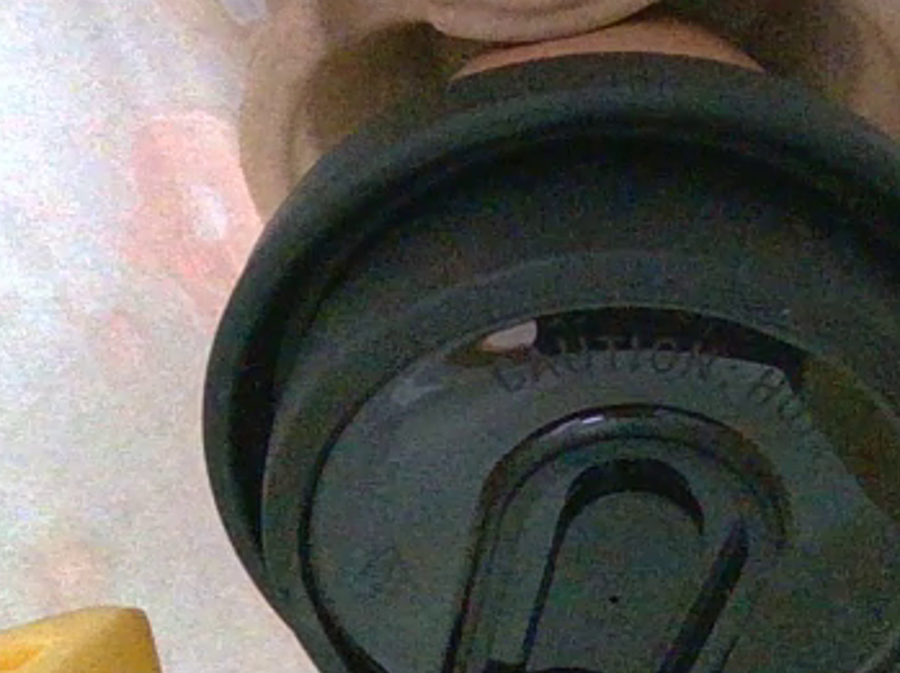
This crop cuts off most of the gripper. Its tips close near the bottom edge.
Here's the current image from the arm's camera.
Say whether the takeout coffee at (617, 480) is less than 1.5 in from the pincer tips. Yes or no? yes
